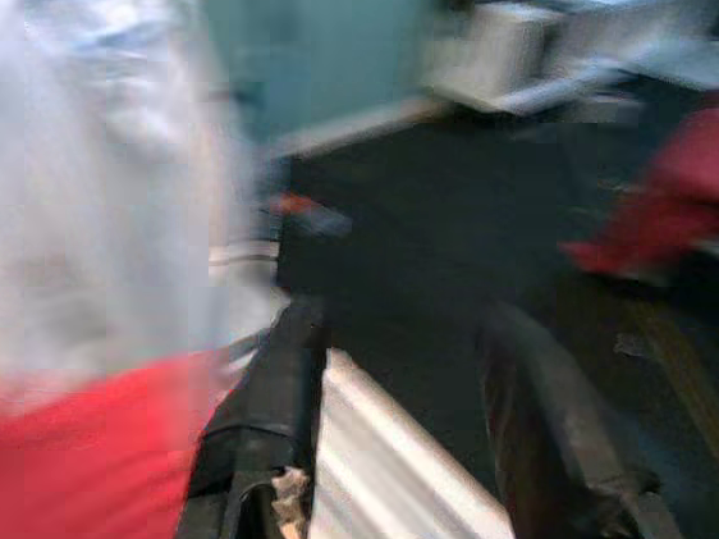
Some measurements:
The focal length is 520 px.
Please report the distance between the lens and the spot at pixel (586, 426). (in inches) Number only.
2.7
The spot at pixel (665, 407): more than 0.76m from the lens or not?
Yes.
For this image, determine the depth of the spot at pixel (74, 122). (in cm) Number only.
41.7
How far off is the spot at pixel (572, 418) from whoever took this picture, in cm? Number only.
6.9
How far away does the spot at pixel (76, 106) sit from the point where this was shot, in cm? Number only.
41.5
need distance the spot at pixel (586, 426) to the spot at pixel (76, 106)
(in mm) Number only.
460
